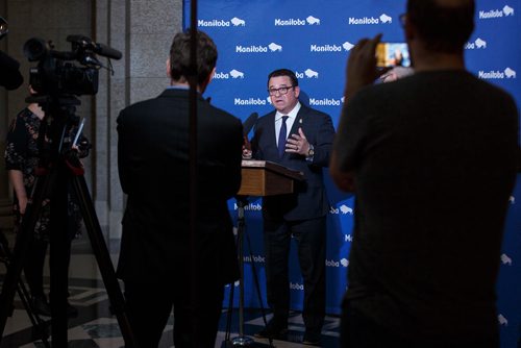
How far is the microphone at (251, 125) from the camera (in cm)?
510.5
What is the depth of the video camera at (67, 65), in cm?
270.3
